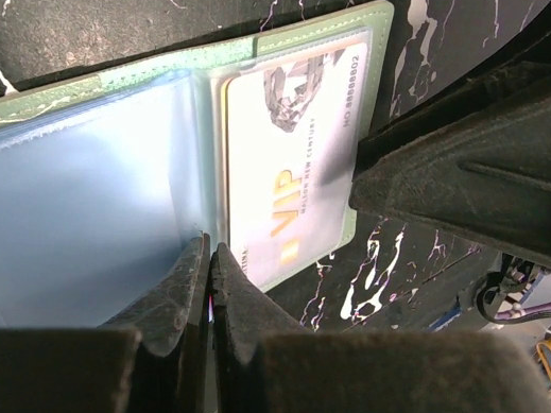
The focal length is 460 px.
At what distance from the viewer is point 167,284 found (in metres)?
0.10

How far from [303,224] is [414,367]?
0.15 meters

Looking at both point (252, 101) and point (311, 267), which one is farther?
point (311, 267)

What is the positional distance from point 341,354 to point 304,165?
131mm

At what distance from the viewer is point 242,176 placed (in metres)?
0.14

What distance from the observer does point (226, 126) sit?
5.13 inches

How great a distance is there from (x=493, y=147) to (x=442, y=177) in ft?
0.06

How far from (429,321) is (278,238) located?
9.22 inches

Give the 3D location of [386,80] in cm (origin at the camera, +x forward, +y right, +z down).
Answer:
(18.0, 4.2, -4.8)

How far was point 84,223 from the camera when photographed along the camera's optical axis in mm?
114

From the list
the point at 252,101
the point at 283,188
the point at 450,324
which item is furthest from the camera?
the point at 450,324

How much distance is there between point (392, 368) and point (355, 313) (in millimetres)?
243

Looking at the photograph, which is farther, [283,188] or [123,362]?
[283,188]

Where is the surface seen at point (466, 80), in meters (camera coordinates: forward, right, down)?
(0.169, 0.066, -0.045)

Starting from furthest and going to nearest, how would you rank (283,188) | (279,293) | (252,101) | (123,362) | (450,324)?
(450,324) > (279,293) > (283,188) > (252,101) > (123,362)

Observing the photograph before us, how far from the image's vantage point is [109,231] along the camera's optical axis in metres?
0.12

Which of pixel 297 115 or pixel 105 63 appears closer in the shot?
pixel 105 63

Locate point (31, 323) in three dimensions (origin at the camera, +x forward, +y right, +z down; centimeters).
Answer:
(11.6, -6.5, 3.1)

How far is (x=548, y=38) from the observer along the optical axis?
0.507 ft

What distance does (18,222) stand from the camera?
0.335 feet

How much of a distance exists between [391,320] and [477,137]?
0.19m

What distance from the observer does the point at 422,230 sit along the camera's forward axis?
27.1cm

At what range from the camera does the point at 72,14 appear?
0.308 ft
